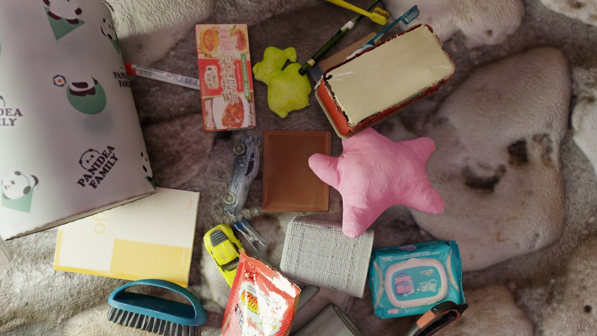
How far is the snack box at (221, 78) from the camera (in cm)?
62.5
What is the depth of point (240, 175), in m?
0.598
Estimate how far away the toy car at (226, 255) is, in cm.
62.6
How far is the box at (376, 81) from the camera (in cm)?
56.3
